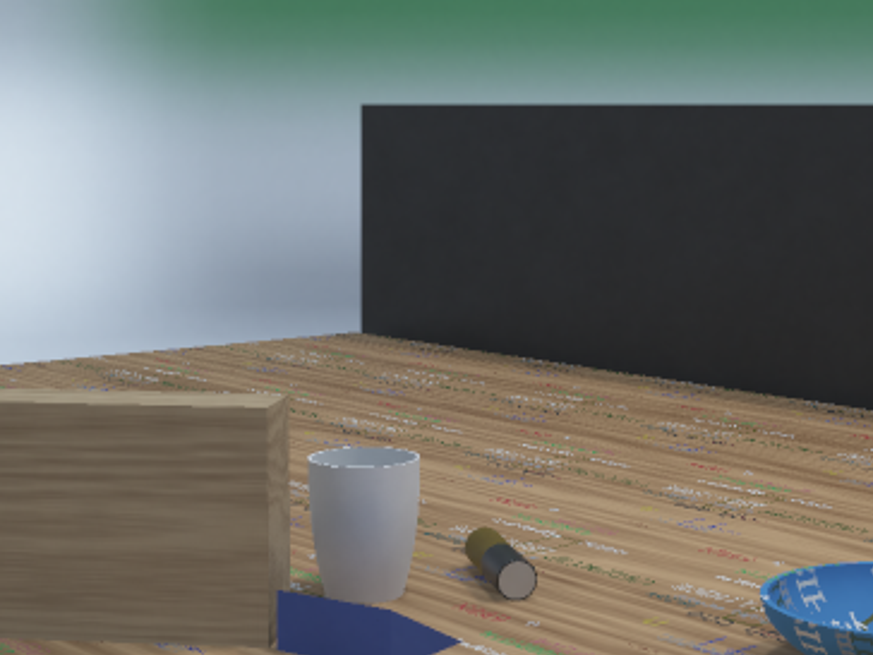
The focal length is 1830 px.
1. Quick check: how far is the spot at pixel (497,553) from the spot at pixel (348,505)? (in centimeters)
7.4
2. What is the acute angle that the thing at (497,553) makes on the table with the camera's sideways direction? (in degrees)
79
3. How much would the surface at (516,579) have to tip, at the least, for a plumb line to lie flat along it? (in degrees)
0
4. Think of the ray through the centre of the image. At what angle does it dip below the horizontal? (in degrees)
7
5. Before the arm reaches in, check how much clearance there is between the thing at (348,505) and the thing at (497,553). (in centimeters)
3.3
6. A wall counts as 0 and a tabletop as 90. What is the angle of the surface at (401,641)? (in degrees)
0
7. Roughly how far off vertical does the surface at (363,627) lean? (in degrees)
0
